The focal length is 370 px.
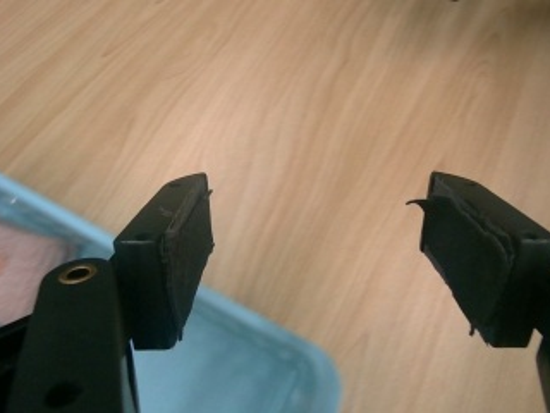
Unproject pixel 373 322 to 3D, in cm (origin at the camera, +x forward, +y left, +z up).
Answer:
(23.4, -6.3, -7.4)

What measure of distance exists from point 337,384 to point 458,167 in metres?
0.18

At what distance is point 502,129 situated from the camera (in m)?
0.29

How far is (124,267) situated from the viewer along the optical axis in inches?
2.91

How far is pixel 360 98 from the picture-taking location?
30.5 centimetres

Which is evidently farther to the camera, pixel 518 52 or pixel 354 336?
pixel 518 52

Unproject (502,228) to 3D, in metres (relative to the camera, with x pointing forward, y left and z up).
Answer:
(0.072, -0.046, -0.004)

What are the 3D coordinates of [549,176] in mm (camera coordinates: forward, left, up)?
(273, -209, 23)

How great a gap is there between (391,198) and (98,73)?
26.3 cm

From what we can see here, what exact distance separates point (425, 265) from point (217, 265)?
0.461 ft

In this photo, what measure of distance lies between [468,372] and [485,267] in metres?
0.19

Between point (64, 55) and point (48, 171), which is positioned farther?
point (64, 55)

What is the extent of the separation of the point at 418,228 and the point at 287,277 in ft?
0.32

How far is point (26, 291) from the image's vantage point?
22.6 cm

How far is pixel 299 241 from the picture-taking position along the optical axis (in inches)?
10.11

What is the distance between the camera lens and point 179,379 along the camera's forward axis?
0.22 metres

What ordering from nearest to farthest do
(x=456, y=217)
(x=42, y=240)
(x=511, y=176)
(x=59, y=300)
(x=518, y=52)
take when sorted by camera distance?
(x=59, y=300) < (x=456, y=217) < (x=42, y=240) < (x=511, y=176) < (x=518, y=52)

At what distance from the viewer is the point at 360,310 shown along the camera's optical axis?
0.24m

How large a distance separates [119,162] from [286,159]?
126 millimetres

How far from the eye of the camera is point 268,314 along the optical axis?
238 millimetres

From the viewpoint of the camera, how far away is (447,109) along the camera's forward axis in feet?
0.98

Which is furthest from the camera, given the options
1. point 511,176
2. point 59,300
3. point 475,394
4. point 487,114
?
point 487,114

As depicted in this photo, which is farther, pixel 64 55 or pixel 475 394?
pixel 64 55
